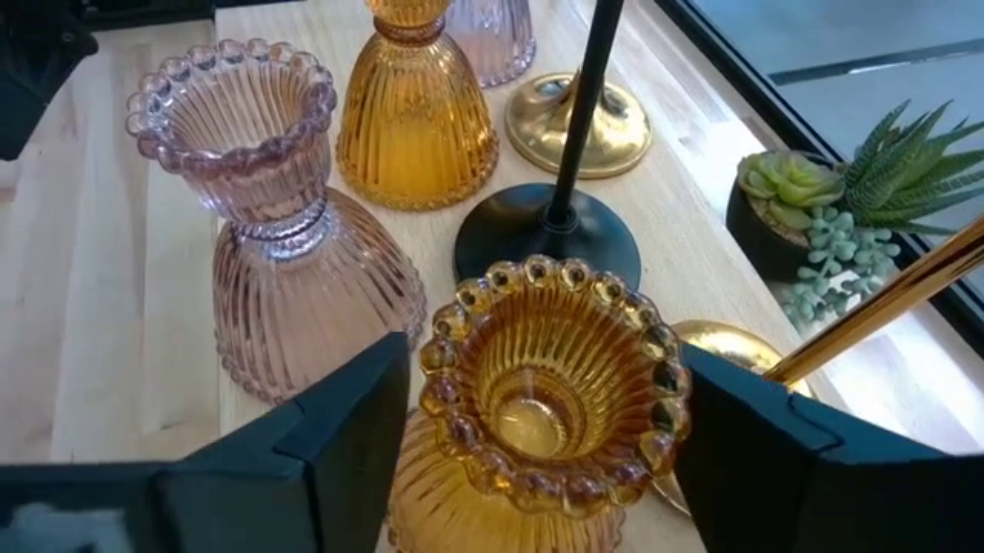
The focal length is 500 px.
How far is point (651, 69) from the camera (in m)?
0.506
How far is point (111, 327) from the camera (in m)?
0.318
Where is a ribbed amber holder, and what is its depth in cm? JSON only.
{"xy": [548, 427], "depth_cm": 8.8}
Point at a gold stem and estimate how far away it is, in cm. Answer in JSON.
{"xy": [955, 258], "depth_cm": 8.3}
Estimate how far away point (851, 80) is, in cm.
195.4
